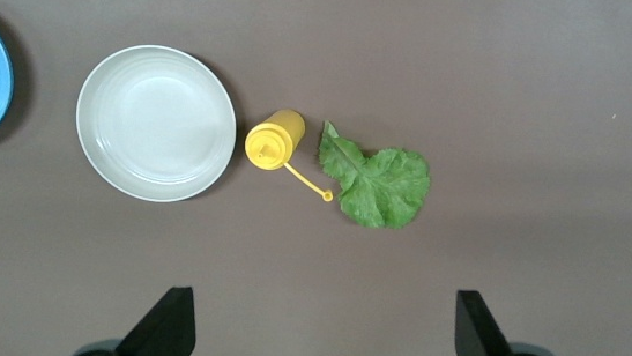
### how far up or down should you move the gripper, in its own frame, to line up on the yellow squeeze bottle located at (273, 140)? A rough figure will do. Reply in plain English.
Looks like 3 centimetres up.

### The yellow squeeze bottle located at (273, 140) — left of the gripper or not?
yes

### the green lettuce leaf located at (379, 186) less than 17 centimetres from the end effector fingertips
no

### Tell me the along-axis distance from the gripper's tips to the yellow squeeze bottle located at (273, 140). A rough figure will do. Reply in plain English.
27 centimetres forward.

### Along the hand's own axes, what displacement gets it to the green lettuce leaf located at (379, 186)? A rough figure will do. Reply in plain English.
You'd move 4 centimetres right, 5 centimetres down and 41 centimetres forward.

